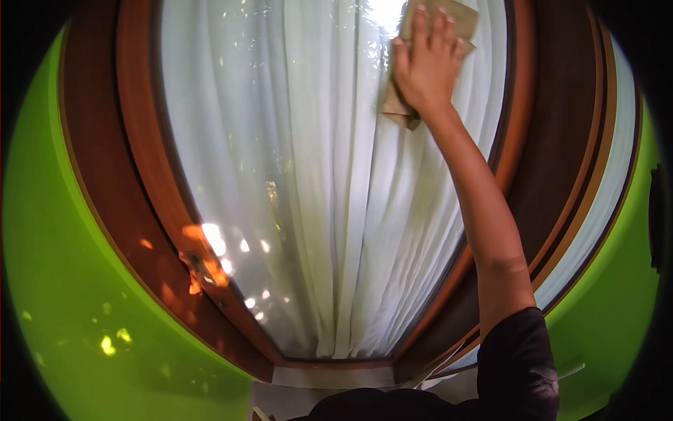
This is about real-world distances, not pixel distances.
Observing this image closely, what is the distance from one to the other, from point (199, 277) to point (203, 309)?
12.0 centimetres

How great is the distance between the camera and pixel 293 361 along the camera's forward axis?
1.148 m

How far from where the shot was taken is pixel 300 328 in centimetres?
93.5

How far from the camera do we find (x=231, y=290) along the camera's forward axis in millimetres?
581

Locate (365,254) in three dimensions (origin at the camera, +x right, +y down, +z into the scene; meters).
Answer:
(0.073, 0.088, 0.514)

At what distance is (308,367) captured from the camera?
3.830 feet

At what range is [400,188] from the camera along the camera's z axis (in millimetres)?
387

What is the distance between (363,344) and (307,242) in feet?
2.641

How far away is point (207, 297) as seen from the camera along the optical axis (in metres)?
0.589

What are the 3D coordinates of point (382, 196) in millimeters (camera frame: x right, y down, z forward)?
(93, -42, 414)

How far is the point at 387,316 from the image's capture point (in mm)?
769

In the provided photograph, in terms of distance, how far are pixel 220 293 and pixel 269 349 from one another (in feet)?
1.923

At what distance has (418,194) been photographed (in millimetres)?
404

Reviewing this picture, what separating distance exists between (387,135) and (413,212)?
6.91 inches

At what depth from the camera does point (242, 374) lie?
1.002 meters

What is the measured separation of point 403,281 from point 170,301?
26.36 inches

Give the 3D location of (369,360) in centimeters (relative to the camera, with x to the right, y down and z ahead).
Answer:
(21.1, 86.0, 110.2)
